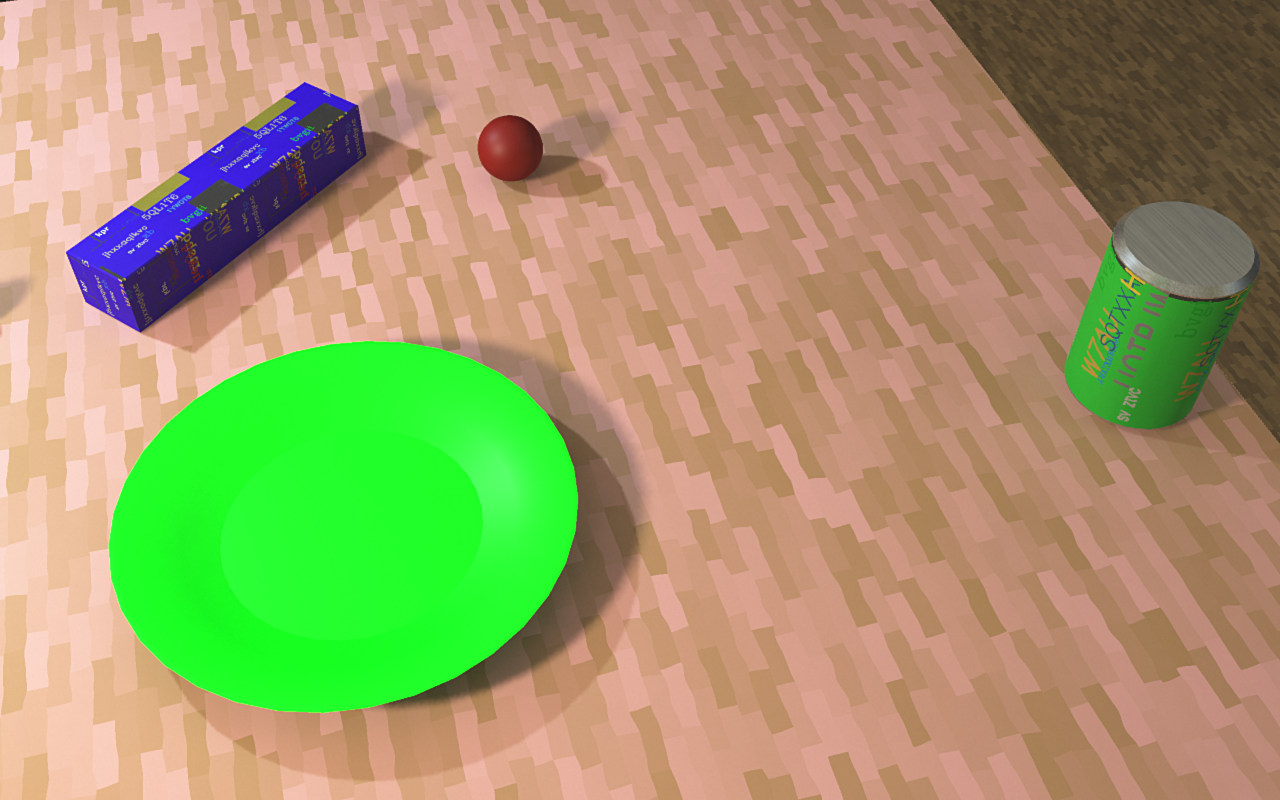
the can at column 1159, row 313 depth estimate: 0.690 metres
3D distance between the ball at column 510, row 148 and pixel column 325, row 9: 0.266 metres
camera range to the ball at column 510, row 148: 0.862 metres
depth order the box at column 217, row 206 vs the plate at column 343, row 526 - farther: the box
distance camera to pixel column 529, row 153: 0.867 metres
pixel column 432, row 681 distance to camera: 0.617 metres
